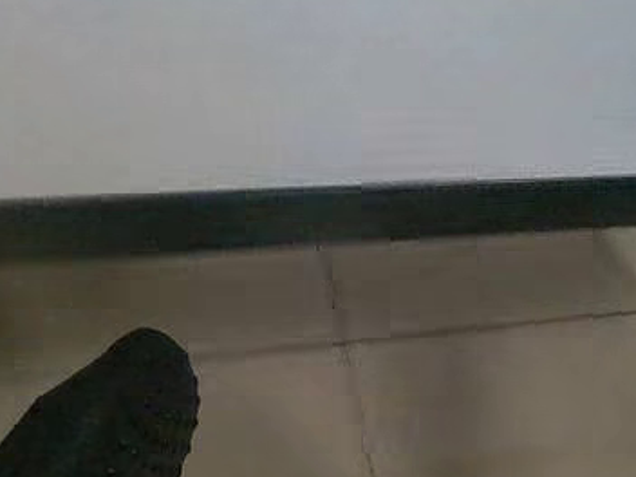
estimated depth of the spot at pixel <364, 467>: 33.1 inches
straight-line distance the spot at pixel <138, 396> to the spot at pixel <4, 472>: 0.7 inches
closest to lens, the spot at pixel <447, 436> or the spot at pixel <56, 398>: the spot at pixel <56, 398>
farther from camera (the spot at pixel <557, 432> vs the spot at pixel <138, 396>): the spot at pixel <557, 432>
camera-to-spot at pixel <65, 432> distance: 2.8 inches
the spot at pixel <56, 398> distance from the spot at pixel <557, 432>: 36.3 inches
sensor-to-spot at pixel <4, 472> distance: 2.6 inches
